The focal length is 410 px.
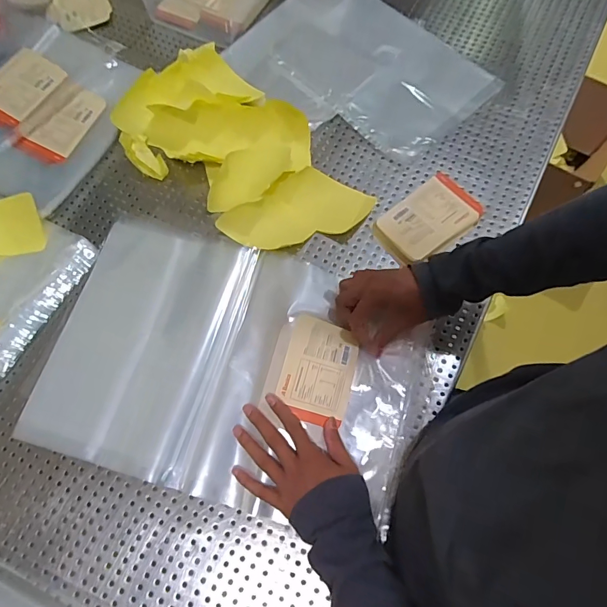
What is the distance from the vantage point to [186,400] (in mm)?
492

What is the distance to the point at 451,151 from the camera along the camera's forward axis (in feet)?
2.166

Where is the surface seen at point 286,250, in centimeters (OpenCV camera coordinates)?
(-2.4, -7.3, 57.7)

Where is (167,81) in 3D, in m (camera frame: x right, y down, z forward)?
(-0.204, -0.328, 0.624)

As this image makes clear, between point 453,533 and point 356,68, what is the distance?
0.694m

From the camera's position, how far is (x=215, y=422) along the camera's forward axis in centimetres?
48.2

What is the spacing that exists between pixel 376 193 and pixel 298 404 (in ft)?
1.108

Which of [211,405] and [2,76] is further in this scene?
[2,76]

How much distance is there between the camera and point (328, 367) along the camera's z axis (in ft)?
1.626

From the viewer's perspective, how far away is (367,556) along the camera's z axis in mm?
382

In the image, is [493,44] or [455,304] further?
[493,44]

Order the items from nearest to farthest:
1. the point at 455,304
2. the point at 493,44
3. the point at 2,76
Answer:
the point at 455,304 → the point at 2,76 → the point at 493,44

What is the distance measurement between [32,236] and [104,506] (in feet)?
1.247

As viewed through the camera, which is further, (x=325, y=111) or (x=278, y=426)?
(x=325, y=111)

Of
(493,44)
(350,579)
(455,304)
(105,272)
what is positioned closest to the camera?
(350,579)

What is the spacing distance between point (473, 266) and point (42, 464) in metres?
0.541

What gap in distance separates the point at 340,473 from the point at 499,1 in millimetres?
883

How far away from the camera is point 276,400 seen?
47.5cm

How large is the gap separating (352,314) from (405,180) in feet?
0.812

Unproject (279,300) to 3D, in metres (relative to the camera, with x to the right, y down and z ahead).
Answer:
(-0.033, -0.003, 0.535)

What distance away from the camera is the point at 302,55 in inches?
28.08

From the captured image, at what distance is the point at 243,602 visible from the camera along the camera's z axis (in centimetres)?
42.3

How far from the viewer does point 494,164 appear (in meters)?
0.655
